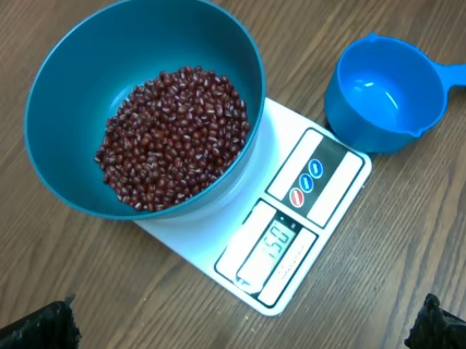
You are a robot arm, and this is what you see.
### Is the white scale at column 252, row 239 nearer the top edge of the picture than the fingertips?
yes

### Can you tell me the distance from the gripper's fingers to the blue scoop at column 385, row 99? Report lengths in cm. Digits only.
26.7

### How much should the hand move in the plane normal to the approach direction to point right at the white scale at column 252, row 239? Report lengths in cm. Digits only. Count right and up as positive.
+0.2, -7.9

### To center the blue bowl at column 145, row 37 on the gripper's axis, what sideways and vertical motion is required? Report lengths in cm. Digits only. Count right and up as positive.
-8.4, +6.3

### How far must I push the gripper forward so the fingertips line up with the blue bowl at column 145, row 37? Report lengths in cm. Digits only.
23.9

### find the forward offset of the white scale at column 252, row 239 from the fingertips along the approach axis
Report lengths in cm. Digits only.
16.4

